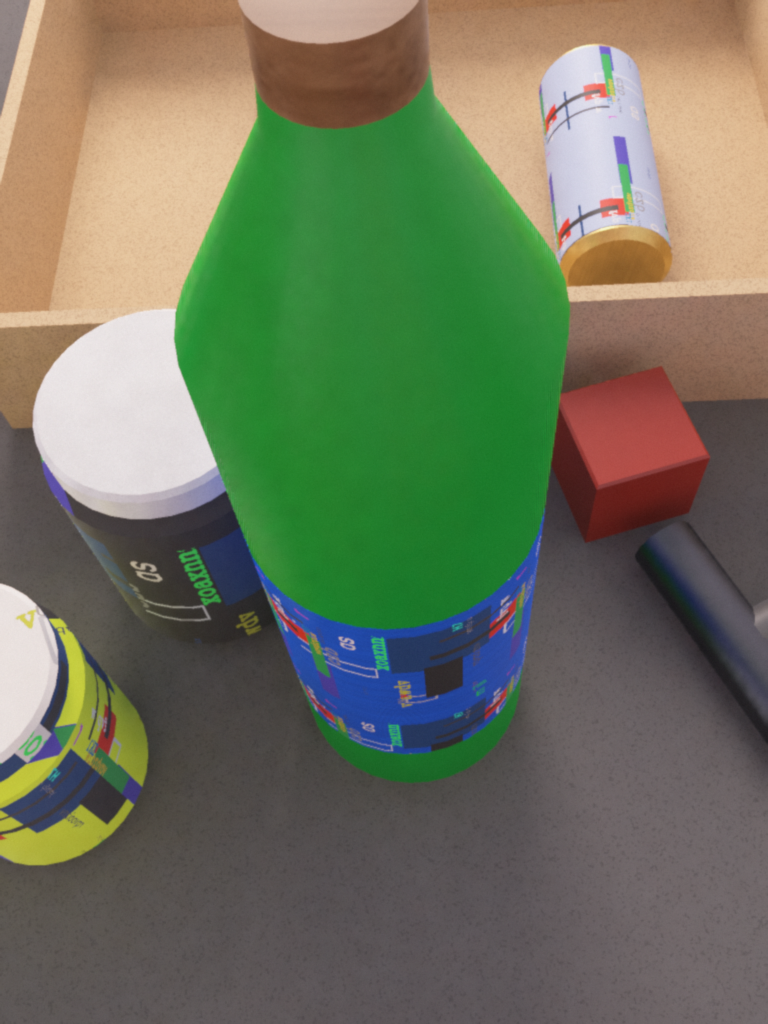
From this vantage point, how far off is the bottle seen at (378, 385) in centimeters? Round it. Reply in plain English.
About 20 cm.
From this vantage point, how far off is the cube seen at (626, 454) in centimeters? Round it. Reply in plain English.
About 42 cm.
From this vantage point, how far off is the jar seen at (147, 482) in centimeters? Round it. Reply in plain English.
About 35 cm.
From this vantage point, how far off is the spot at (587, 755) in centimeters? Round it. Reply in plain English.
About 41 cm.
From this vantage point, how far off is the spot at (583, 335) in centimeters? Round it. Reply in plain English.
About 45 cm.
